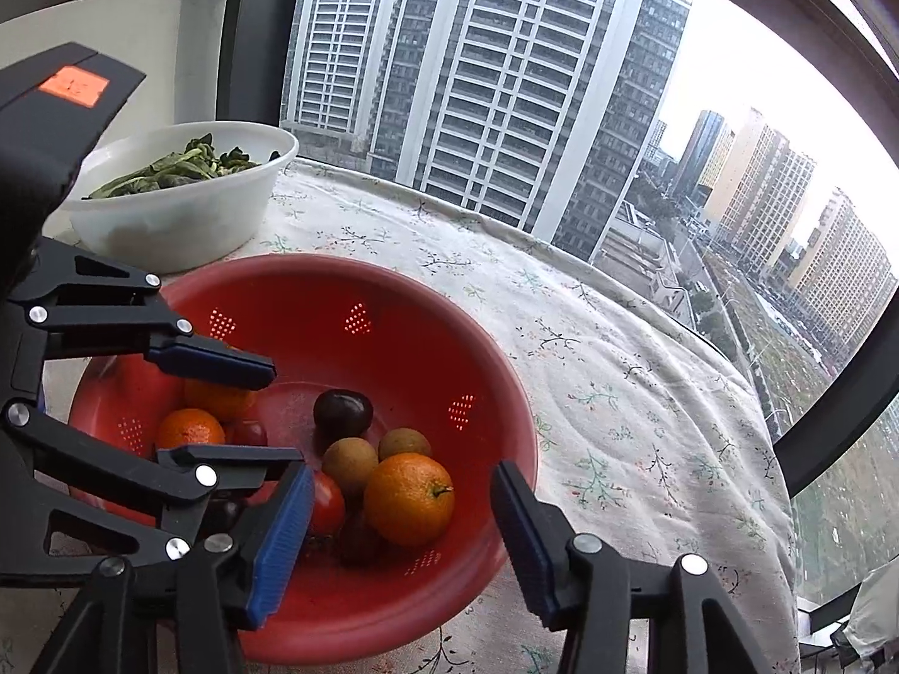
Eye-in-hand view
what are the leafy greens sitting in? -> a white bowl
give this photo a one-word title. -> fruit
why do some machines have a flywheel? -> a flywheel stores rotational energy so the machine's speed stays steady.
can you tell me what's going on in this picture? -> black gripper fingers reach over a red colander of mixed fruit on a floral cloth by a window, with a white bowl of leafy greens behind it and tall buildings outside.
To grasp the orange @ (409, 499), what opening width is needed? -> about 1.4 inches
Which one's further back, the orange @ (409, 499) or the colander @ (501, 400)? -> the colander
